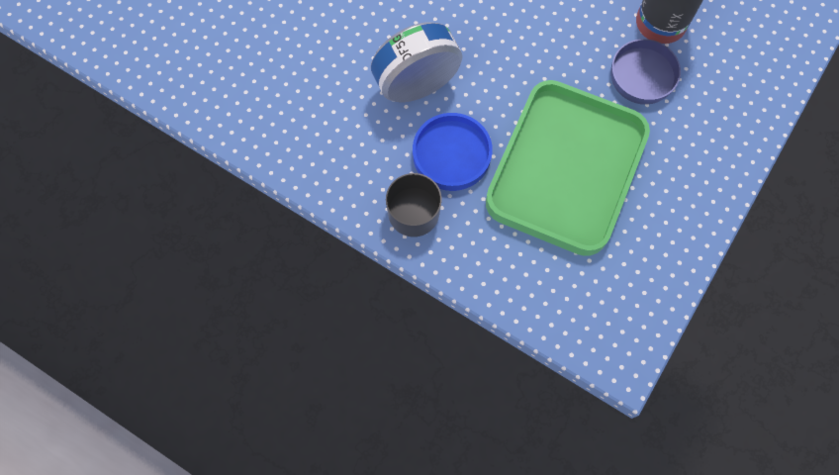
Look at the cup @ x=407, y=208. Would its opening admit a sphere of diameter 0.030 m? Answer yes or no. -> Yes
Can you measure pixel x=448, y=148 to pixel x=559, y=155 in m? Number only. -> 0.108
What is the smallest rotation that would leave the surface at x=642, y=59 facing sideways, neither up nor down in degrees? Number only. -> 90
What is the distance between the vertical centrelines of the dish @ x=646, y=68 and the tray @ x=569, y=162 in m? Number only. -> 0.132
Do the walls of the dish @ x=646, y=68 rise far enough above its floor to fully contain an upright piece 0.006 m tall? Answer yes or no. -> Yes
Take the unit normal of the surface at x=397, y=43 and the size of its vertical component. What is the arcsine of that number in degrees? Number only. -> 66
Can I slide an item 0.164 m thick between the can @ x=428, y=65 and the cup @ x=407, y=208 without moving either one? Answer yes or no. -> No
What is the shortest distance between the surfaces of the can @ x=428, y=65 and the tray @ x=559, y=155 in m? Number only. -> 0.074
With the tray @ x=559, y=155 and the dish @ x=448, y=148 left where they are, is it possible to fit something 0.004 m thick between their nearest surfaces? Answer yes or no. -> Yes
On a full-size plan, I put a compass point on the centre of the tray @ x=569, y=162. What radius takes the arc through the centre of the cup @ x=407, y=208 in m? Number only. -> 0.155
